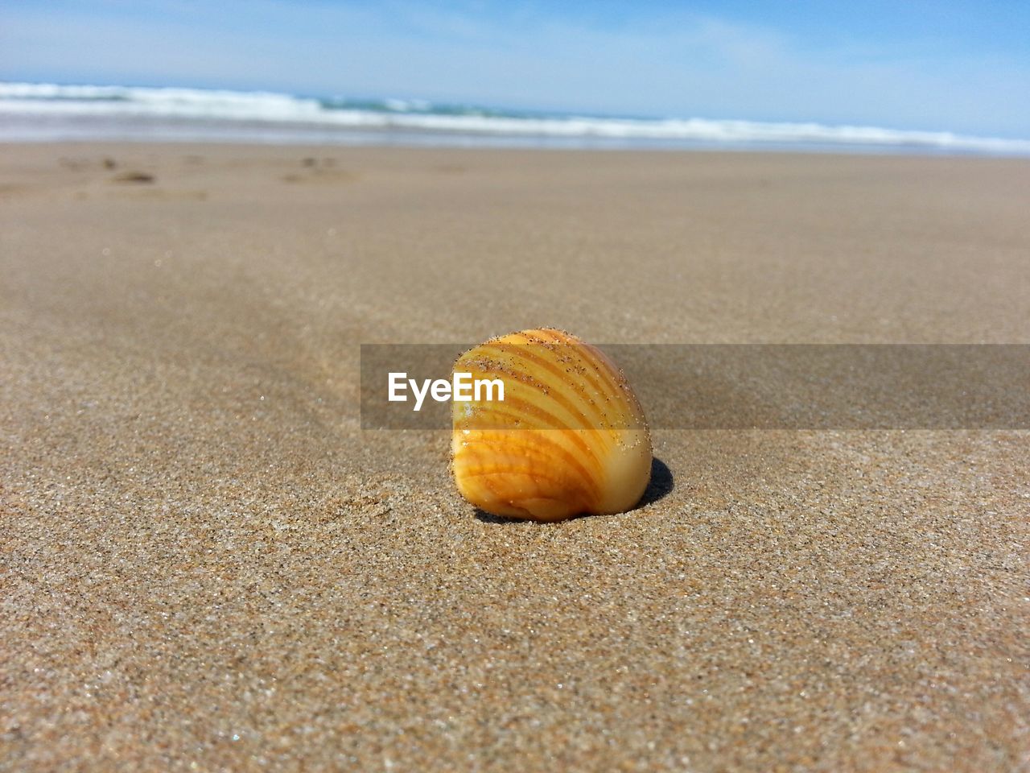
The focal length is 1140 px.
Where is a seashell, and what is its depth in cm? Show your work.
Position in the image: (548, 431)
Opposite edges: (455, 369), (643, 493)
Apparent size = sqrt((643 - 455)**2 + (493 - 369)**2) = 225 px
Physical size ~ 3.7 cm
Depth = focal length * physical size / apparent size = 1140 * 3.7 / 225 = 18.7 cm
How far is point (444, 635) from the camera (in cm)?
16.3
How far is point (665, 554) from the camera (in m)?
0.181
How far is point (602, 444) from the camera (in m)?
0.187
